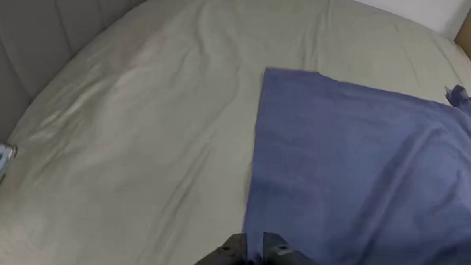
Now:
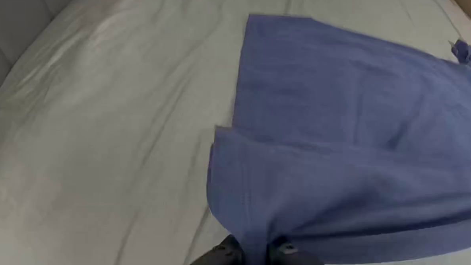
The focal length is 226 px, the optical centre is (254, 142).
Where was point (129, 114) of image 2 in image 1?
[150, 181]
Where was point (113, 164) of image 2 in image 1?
[134, 228]
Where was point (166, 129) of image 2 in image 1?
[184, 201]
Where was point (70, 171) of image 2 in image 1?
[93, 226]
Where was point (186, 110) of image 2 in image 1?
[203, 185]
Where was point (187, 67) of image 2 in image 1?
[204, 139]
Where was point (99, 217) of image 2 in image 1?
out of view
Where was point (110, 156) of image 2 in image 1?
[132, 220]
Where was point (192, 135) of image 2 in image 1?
[207, 209]
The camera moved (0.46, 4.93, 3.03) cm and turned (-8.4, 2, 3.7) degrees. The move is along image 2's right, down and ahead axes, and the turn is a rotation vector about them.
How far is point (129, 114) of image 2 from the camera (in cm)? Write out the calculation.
Same point in image 1: (150, 181)
Lens distortion: too large to triangulate
Estimated depth ~ 22.4 cm
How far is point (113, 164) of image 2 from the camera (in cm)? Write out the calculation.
Same point in image 1: (134, 228)
Lens distortion: too large to triangulate
Estimated depth ~ 19.5 cm
